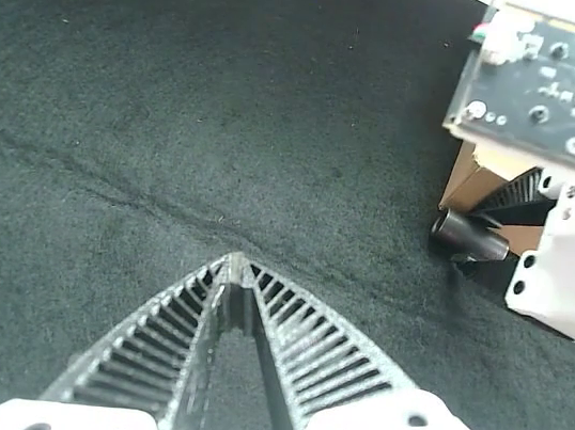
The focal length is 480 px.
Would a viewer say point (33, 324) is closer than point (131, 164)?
Yes

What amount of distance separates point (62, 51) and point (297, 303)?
0.190 metres

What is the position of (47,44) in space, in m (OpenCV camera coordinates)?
(-0.115, -0.082, 0.230)

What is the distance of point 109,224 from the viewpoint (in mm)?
192

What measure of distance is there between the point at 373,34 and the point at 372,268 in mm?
162

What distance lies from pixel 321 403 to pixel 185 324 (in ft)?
0.111

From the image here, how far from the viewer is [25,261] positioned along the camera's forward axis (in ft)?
0.580

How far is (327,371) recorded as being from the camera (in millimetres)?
90

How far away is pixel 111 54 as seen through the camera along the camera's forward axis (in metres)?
0.237

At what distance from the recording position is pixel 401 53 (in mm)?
296

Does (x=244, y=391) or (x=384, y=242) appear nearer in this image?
(x=244, y=391)

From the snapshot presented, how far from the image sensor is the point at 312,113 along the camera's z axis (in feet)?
0.824

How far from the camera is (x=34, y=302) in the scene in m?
0.171

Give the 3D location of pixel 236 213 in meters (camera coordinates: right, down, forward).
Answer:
(-0.022, 0.000, 0.208)

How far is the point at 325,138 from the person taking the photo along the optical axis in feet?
0.802

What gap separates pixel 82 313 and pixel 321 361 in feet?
0.369

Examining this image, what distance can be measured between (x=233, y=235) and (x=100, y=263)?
5.2cm

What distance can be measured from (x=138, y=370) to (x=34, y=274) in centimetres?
10.8

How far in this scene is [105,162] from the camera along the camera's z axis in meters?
0.205

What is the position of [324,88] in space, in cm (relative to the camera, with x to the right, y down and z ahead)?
(2.0, -7.0, 26.3)

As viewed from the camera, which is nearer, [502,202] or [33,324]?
[33,324]
